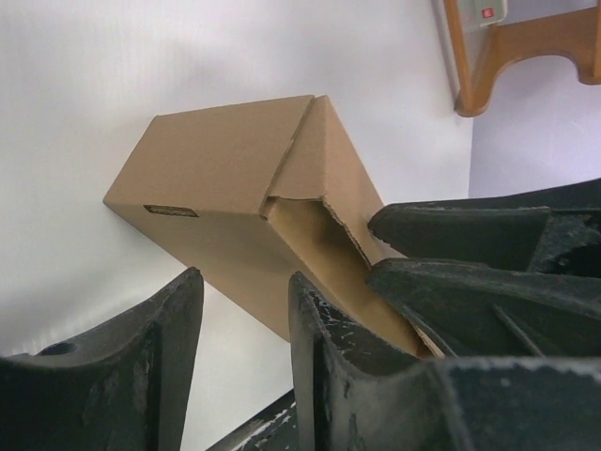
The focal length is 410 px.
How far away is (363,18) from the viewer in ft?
1.139

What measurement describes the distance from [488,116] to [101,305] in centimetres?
71.3

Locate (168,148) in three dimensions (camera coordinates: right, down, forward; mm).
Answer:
(-54, -31, 162)

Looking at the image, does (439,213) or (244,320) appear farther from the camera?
(244,320)

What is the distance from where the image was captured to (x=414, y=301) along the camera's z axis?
0.125 meters

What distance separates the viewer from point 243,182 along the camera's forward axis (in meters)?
0.128

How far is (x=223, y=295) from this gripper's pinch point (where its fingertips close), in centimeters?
9.6

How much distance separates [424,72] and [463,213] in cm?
38.7

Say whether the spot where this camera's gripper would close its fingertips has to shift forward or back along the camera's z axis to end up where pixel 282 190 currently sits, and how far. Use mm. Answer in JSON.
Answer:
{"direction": "back", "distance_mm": 27}

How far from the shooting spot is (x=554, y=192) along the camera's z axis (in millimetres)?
139

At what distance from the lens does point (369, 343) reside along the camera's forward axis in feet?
0.274

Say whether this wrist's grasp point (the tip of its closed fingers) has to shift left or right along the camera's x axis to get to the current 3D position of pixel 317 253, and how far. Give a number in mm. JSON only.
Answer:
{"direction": "right", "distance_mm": 26}

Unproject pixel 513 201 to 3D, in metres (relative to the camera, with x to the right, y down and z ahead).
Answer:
(0.069, -0.008, 0.139)

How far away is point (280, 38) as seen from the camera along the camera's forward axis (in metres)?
0.258

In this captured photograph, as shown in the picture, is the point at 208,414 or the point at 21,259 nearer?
the point at 21,259

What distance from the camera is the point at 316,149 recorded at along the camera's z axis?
0.124 metres

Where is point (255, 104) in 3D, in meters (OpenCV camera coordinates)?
(-0.017, -0.044, 0.148)

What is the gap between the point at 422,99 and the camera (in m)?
0.478

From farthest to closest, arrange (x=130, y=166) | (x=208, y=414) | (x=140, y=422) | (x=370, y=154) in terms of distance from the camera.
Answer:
(x=370, y=154), (x=208, y=414), (x=130, y=166), (x=140, y=422)

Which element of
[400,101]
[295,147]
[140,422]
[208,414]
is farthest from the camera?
[400,101]

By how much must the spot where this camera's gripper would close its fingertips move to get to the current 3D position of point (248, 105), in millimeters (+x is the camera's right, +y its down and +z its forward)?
(1, -63, 2)

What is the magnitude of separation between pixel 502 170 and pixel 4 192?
28.96 inches

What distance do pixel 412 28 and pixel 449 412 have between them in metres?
0.471

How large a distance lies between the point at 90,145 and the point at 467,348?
0.161 meters

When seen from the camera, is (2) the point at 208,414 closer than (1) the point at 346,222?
No

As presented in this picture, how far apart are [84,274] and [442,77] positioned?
0.501 meters

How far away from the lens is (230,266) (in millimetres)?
175
